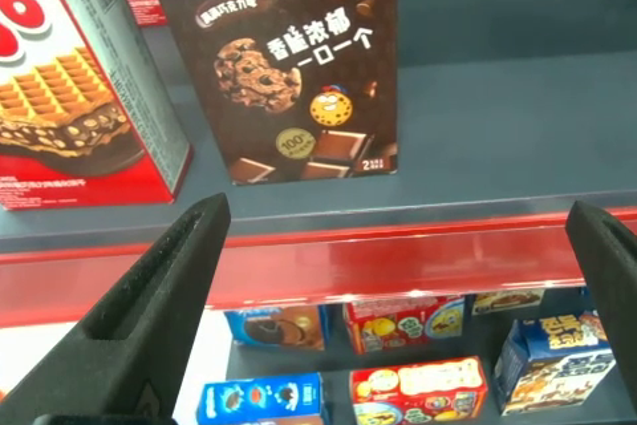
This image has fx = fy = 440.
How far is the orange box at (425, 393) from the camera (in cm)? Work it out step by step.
True size ≈ 14.0 cm
Edges: (352, 402), (486, 386)
Size in the image = √((486 - 352)² + (402 - 386)²) = 135 px
Depth = focal length × true size / size in the image = 440 × 14.0 / 135 = 45.6 cm
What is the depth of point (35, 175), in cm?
20.8
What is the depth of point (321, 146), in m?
0.215
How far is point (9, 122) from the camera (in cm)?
18.5
